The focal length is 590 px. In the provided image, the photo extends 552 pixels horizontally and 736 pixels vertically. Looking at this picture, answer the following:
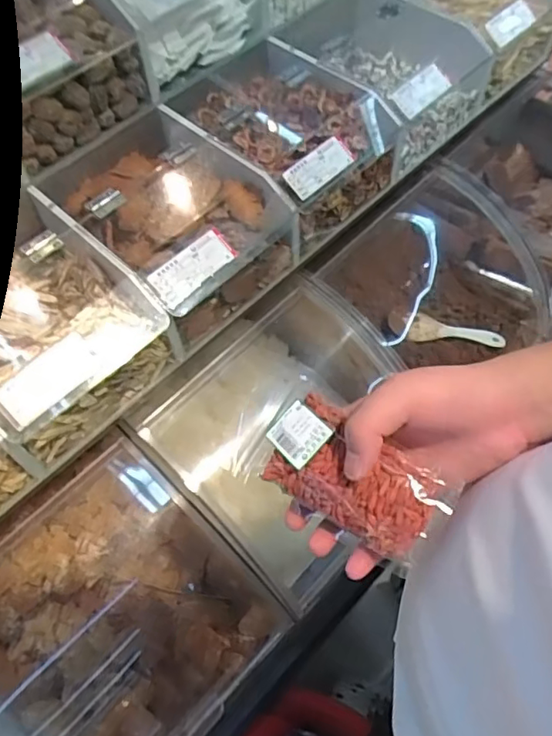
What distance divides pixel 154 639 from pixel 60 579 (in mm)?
147

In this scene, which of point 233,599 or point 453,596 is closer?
point 453,596

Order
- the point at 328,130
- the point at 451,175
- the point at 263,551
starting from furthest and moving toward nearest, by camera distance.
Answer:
the point at 451,175 → the point at 328,130 → the point at 263,551

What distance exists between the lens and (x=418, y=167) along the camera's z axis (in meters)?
0.877

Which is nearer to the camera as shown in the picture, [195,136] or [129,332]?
[129,332]

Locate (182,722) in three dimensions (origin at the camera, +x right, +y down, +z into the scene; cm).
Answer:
(-11.2, 42.3, 69.9)

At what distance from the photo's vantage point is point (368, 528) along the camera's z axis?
13.92 inches

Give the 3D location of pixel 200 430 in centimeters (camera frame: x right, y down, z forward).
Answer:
(-11.8, 9.8, 92.1)

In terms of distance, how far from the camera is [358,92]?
0.763 meters

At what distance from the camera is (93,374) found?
1.961 feet

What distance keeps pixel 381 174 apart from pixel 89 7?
0.411 m

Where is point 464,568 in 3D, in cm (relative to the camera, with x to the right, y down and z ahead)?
(9.9, 10.5, 30.6)

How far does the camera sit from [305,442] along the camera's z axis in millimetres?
370

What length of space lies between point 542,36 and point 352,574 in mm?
918

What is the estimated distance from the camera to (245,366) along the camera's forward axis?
3.006ft

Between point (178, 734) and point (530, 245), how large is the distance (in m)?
0.900

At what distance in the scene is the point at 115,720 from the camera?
26.90 inches

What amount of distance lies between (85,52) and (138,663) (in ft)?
2.370

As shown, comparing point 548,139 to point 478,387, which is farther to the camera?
point 548,139

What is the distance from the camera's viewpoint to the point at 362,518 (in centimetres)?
35.4

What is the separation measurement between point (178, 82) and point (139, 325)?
356 mm

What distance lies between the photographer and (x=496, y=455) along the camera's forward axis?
35.9cm

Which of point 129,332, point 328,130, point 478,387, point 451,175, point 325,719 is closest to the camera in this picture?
point 478,387
